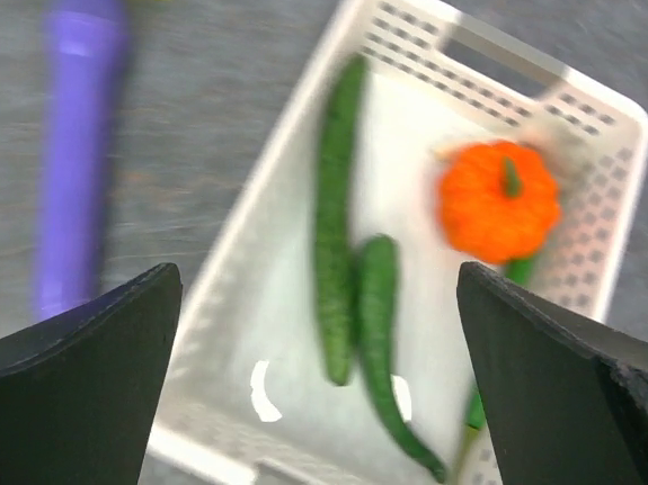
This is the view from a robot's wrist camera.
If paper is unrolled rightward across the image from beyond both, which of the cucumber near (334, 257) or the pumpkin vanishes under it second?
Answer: The pumpkin
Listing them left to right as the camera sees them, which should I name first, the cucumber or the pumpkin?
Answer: The cucumber
